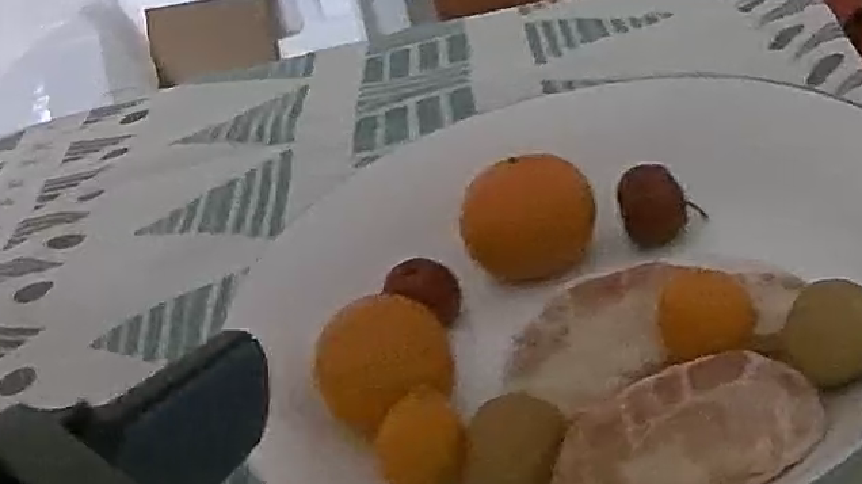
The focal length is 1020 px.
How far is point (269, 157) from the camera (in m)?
0.444
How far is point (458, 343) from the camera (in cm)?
29.5
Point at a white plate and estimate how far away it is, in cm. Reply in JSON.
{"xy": [803, 180], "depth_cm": 30.6}
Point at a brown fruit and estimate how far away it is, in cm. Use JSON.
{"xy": [652, 206], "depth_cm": 31.4}
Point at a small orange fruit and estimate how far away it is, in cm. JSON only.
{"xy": [531, 206], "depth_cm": 30.8}
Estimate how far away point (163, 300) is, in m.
0.352
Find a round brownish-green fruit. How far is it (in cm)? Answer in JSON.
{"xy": [832, 340], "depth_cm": 23.2}
